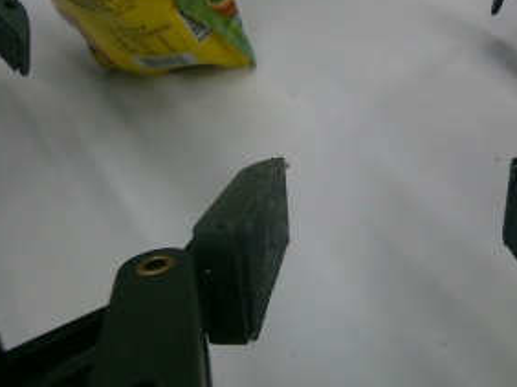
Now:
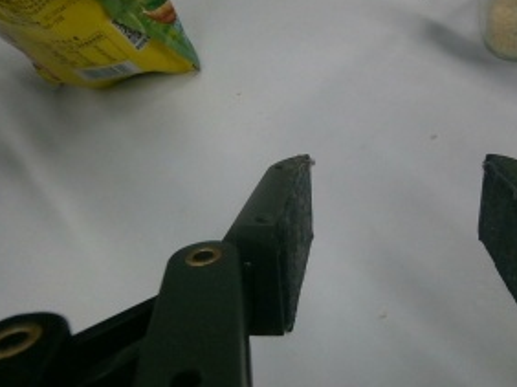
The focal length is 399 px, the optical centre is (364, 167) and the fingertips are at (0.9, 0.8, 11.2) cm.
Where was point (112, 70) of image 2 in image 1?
[170, 60]
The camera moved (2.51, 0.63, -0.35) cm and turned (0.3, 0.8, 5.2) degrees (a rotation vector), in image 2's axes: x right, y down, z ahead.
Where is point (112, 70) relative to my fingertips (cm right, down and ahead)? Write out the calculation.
Match in image 1: (170, 60)
Lens distortion: small
With the camera's turn undone = (170, 60) rotated by (-0.3, -0.8, -5.2) degrees = (154, 80)
Parallax in x = 154 - 112 = 42 px
Pixels from centre = 154 - 364 = -210 px
Depth = (focal length * move right - pixels from centre * move ahead) / parallax = (399 * 2.51 - (-210) * (-0.35)) / 42 = (1001.49 - 73.5) / 42 = 927.99 / 42 = 22.1 cm
Right of the camera = (x - centre x) * depth / focal length = (112 - 364) * 22.1 / 399 = -14.0 cm
Down from the camera = (y - centre y) * depth / focal length = (70 - 167) * 22.1 / 399 = -5.4 cm
From the fingertips = (right, down, depth) - fingertips = (-14.0, -5.4, 22.1) - (0.9, 0.8, 11.2) = (-14.9, -6.2, 10.9) cm
Between the fingers? no
